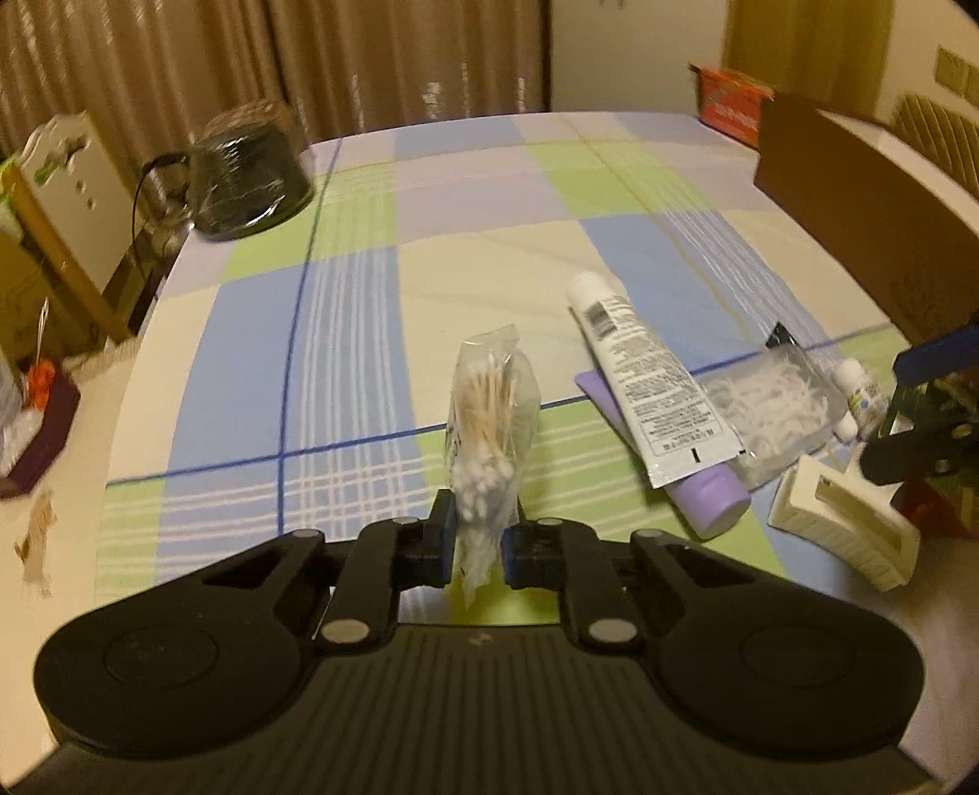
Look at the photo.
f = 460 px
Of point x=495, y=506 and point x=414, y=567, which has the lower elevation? point x=495, y=506
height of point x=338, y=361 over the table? 0 mm
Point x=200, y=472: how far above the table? 0 mm
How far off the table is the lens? 188 mm
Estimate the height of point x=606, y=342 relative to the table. 24 mm
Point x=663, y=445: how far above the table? 29 mm
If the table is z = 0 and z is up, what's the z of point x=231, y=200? 38 mm
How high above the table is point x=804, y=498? 28 mm
